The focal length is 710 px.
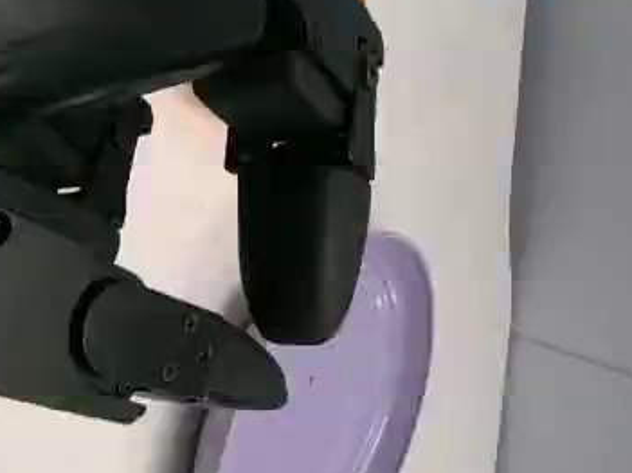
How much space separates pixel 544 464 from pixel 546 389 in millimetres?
75

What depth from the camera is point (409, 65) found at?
13.74 inches

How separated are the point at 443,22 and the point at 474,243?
0.559 ft

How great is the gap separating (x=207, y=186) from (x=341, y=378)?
0.15 meters

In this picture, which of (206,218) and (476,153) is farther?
(476,153)

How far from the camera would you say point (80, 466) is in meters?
0.23

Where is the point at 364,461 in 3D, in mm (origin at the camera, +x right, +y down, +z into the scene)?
(26, 125, 396)

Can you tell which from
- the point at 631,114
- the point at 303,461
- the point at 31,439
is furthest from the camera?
the point at 631,114

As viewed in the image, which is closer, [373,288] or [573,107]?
[373,288]

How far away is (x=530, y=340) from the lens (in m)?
0.59

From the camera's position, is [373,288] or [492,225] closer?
[373,288]

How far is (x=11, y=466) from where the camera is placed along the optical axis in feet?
0.68

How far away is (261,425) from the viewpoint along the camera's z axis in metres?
0.32

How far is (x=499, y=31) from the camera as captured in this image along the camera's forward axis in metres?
0.45

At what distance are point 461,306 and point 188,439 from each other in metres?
0.27

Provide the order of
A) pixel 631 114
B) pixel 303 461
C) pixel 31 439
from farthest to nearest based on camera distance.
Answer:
pixel 631 114 → pixel 303 461 → pixel 31 439

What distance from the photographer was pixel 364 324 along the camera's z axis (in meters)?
0.37

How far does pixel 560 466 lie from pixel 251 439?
0.40 metres

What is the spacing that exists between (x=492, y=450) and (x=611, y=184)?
26.5cm

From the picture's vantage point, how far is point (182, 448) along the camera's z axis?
276 millimetres

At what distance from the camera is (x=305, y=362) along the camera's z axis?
332 millimetres

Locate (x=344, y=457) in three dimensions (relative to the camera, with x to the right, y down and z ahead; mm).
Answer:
(15, 119, 384)

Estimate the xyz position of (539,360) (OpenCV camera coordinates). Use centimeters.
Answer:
(18.2, 10.2, 59.3)
